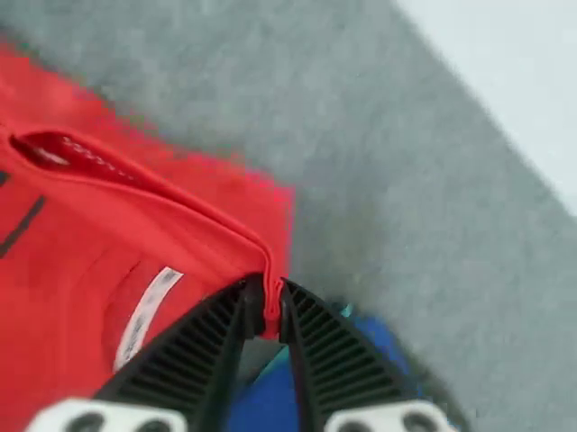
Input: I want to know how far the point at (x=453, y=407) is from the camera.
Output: Its depth is about 0.332 metres.
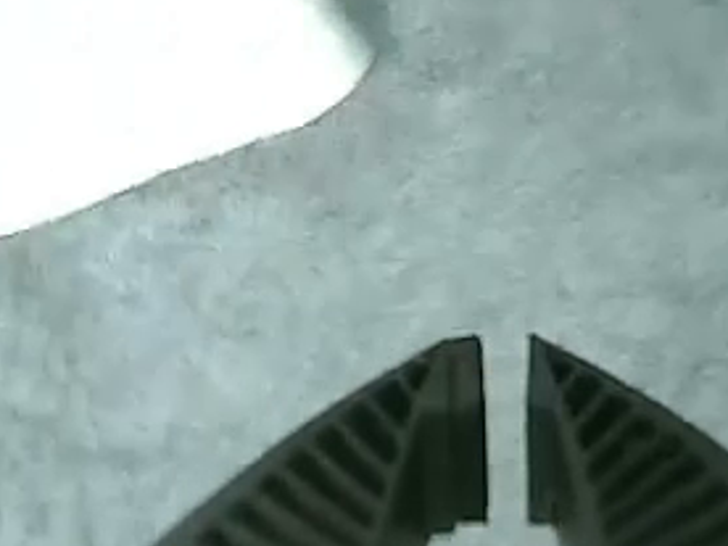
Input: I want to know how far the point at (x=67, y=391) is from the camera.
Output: Its depth is about 0.273 metres.
